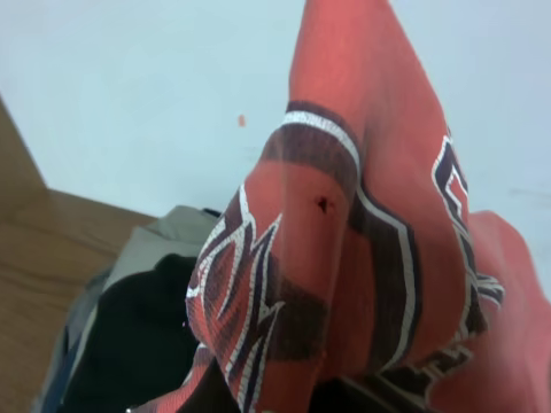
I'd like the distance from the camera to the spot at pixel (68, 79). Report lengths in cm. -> 41.2 centimeters.
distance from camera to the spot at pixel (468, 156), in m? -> 0.284 meters.
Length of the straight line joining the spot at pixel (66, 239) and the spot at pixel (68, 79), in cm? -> 20.4 centimeters.
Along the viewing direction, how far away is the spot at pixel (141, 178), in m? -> 0.476 meters.
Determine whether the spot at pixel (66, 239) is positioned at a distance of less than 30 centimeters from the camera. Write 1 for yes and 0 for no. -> 0
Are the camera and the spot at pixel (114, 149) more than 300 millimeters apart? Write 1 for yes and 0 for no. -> 1
